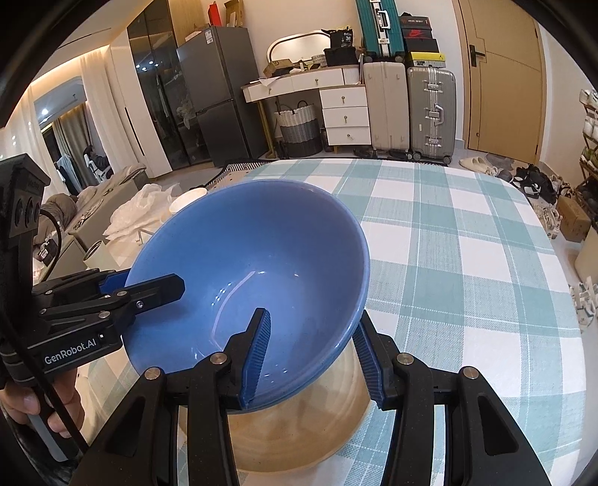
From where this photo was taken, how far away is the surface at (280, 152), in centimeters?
223.3 centimetres.

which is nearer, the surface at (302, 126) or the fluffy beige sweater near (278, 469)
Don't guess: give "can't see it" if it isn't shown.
can't see it

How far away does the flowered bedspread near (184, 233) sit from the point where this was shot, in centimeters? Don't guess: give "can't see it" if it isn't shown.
can't see it

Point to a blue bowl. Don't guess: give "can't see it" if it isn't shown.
(254, 269)

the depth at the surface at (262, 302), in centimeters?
18.4 centimetres.

